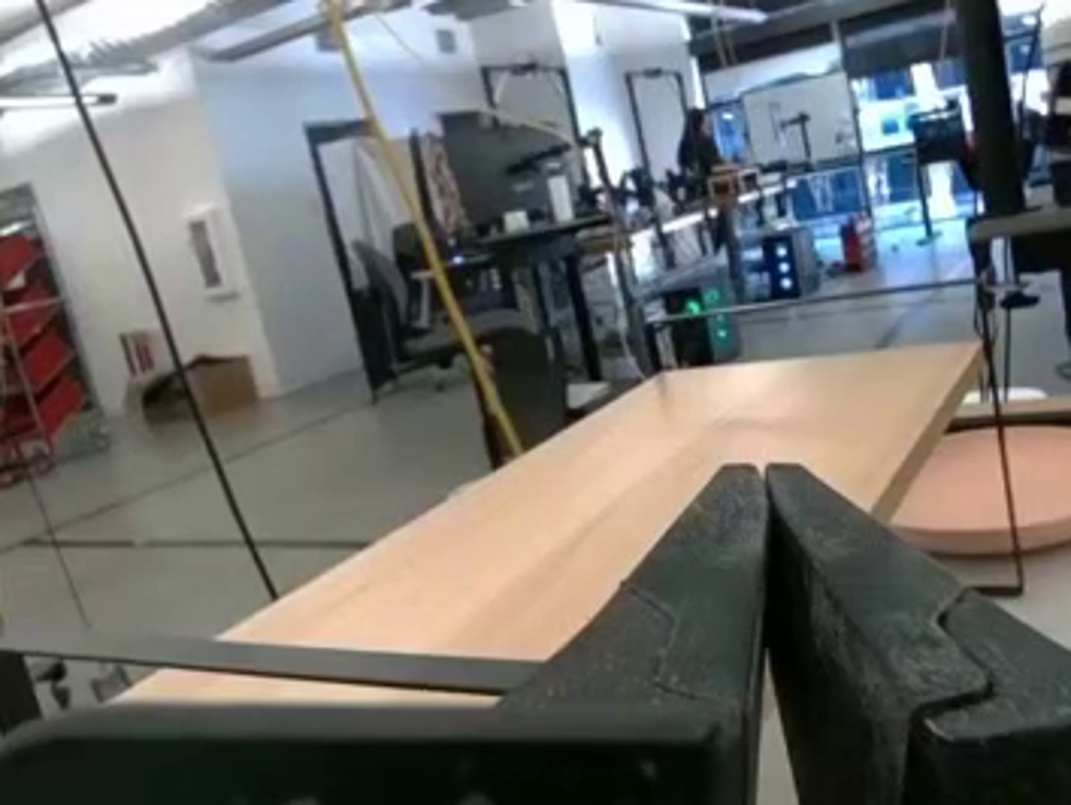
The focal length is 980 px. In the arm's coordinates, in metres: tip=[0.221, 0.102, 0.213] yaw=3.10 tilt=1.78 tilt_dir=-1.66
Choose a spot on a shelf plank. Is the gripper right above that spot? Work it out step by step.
Shelf plank: at (603, 482)
Where the gripper would land: below the picture
Error right in the picture ≈ -0.056 m
Error up in the picture ≈ 0.285 m
Picture right, in the arm's axes = (cos(yaw), sin(yaw)) = (cos(3.10), sin(3.10)) = (-0.999, 0.042)
Picture up, in the arm's axes = (-sin(yaw), cos(yaw)) = (-0.042, -0.999)
Move = error right × picture right + error up × picture up = -0.056 × (-0.999, 0.042) + 0.285 × (-0.042, -0.999) = (0.044, -0.287) m
Goal = tip + move = (0.221, 0.102) + (0.044, -0.287) = (0.265, -0.185) m
Distance to move = √(0.044² + (-0.287)²) = 0.290 m
Lined up (within 0.02 m)? 0.290 ≥ 0.02, so no
